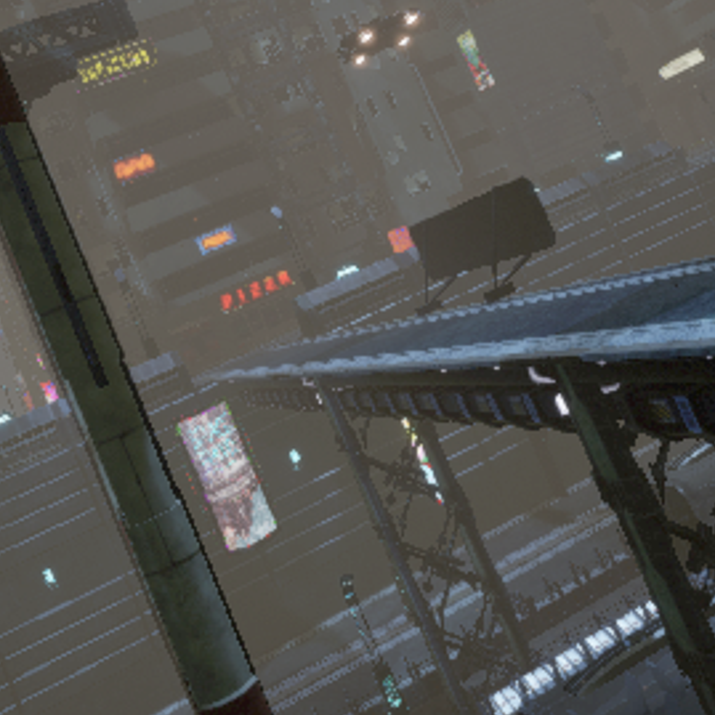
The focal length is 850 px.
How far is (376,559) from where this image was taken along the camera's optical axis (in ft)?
139

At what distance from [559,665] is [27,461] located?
23146 mm

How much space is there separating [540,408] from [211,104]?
39.4 metres

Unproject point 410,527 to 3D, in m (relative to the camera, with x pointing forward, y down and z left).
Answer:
(43.00, 7.85, -2.15)

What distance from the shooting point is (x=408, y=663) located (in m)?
32.0

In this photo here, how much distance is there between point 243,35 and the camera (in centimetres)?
5180

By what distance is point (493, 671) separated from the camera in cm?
2896

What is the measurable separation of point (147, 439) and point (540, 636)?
24.9 metres

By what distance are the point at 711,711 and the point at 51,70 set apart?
79.7 ft

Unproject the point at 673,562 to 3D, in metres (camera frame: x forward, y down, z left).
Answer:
(15.10, 3.13, -4.88)

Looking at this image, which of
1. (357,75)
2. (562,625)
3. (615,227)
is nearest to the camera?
(562,625)

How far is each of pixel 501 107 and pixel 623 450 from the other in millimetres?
48633

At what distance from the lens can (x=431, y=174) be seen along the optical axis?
5802 centimetres

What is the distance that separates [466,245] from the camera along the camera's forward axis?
90.1 feet

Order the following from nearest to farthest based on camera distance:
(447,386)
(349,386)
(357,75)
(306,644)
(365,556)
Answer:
(447,386) → (349,386) → (306,644) → (365,556) → (357,75)

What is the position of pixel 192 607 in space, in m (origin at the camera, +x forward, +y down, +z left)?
(11.08, 3.10, 2.17)

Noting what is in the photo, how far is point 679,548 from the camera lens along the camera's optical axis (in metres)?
28.8

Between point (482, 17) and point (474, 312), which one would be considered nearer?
point (474, 312)

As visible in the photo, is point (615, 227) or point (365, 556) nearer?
point (365, 556)

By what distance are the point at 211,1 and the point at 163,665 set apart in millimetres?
39624

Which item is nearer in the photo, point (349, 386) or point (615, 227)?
point (349, 386)

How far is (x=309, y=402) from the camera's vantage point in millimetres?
29337

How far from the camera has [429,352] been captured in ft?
65.0
